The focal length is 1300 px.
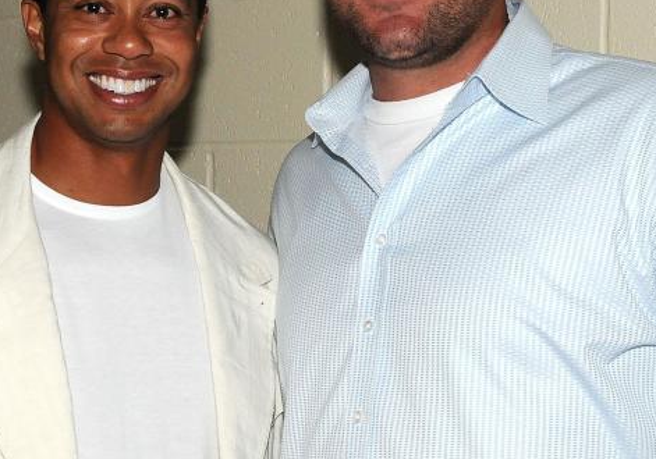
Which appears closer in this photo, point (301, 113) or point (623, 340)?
point (623, 340)

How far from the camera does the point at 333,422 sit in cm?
171

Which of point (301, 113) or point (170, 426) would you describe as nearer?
point (170, 426)

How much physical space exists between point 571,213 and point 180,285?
0.61 metres

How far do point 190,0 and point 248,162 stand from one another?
0.60m

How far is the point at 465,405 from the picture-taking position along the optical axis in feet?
5.25

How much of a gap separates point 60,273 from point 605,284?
0.75 meters

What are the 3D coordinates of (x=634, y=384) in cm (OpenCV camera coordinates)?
(37, 19, 160)

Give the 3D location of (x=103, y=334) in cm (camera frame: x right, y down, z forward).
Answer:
(-31, 15, 182)

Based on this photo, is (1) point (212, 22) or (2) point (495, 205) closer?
(2) point (495, 205)

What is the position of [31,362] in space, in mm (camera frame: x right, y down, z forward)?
(-393, 176, 1730)

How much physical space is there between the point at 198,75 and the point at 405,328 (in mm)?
1055

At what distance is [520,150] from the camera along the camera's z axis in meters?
1.68

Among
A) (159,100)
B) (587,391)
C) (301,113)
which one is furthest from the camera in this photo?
(301,113)

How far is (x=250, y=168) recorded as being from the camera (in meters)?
2.50

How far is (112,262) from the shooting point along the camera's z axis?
74.0 inches

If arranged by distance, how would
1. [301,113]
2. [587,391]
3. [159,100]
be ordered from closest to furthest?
[587,391], [159,100], [301,113]

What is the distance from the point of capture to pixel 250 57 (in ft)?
8.18

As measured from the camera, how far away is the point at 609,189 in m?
1.59

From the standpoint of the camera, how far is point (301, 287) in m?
1.88

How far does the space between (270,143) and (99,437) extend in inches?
33.6

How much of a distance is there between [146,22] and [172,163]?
0.25 metres

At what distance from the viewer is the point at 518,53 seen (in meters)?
1.74
